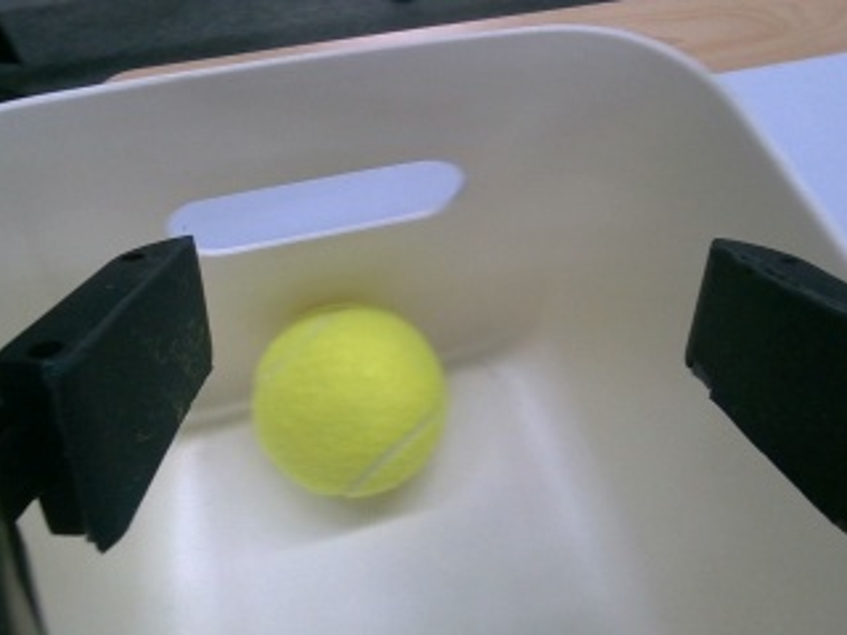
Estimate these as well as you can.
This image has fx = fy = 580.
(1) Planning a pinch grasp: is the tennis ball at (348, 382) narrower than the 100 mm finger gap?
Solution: yep
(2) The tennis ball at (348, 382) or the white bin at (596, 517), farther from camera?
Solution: white bin
